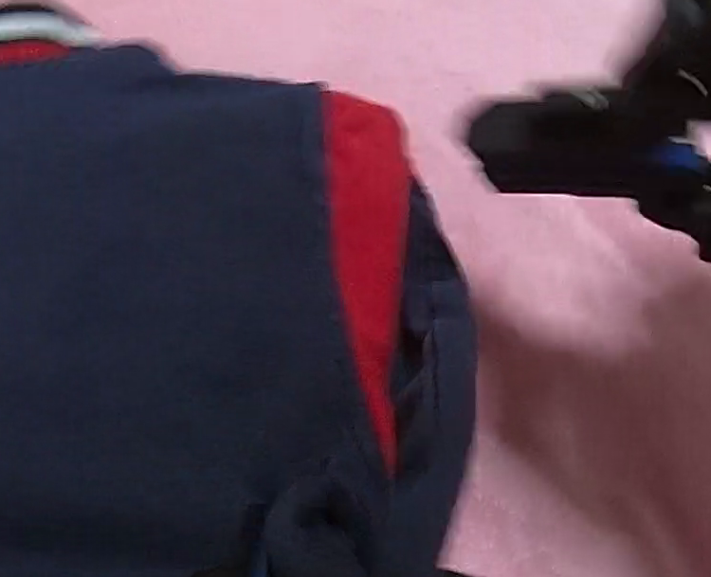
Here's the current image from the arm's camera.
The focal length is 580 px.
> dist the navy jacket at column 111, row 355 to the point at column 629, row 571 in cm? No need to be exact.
~16 cm.
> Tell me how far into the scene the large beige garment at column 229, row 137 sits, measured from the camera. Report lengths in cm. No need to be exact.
No large beige garment in view.
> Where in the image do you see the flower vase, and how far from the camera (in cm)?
Not in the image.
